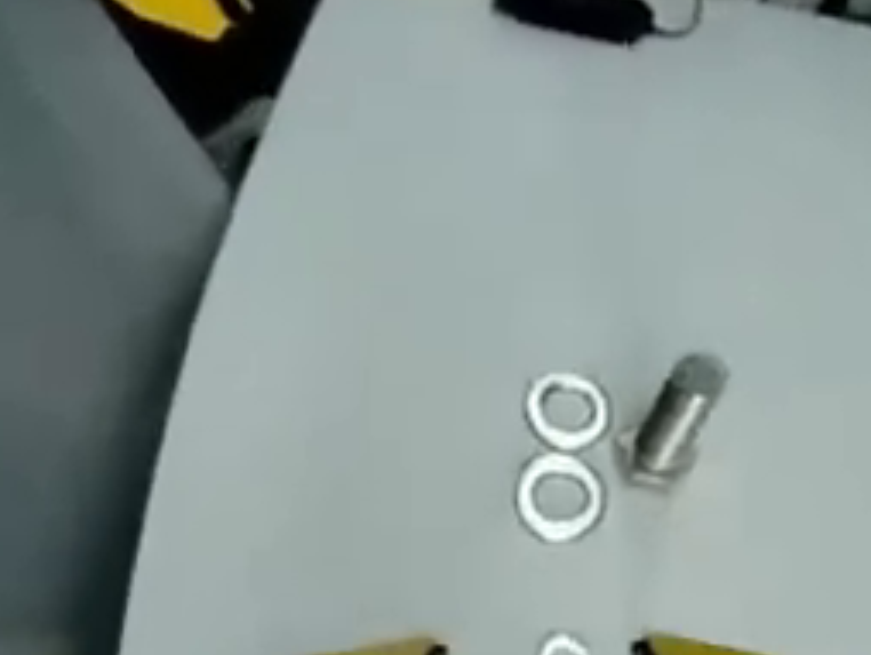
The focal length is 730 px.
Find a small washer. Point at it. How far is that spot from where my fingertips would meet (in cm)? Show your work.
Where the fingertips would meet: pixel (573, 615), depth ≈ 12.8 cm
Small washer: pixel (557, 529), depth ≈ 26.8 cm
Ahead = object depth - fingertip depth = 26.8 - 12.8 = 14.0 cm
Right of the fingertips ≈ 0.5 cm
Down from the fingertips ≈ 2.5 cm
Straight-line distance = √(ahead² + right² + down²) = √(14.0² + 0.5² + 2.5²) = 14.2 cm
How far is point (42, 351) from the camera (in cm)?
24.7
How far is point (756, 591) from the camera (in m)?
0.259
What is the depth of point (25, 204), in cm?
24.0
